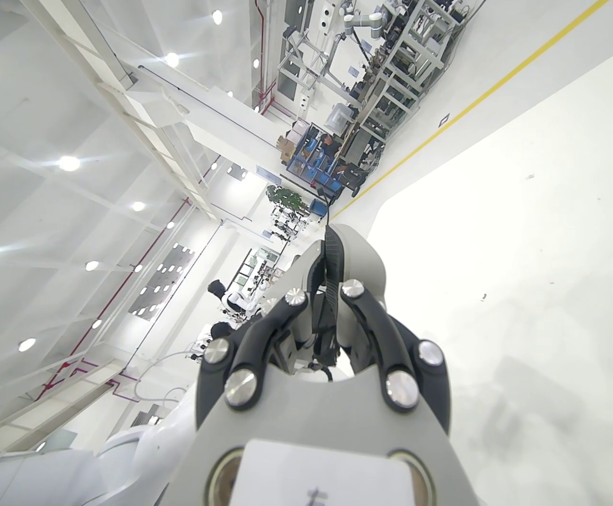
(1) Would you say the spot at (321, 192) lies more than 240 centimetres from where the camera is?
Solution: yes
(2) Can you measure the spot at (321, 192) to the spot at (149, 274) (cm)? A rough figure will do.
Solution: I get 548 centimetres.
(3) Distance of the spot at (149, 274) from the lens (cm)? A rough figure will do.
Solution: Somewhere near 607 centimetres.
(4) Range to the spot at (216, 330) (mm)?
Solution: It's roughly 2491 millimetres from the lens.
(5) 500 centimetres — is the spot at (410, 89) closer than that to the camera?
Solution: yes
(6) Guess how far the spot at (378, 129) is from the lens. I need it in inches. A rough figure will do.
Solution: Depth: 160 inches.
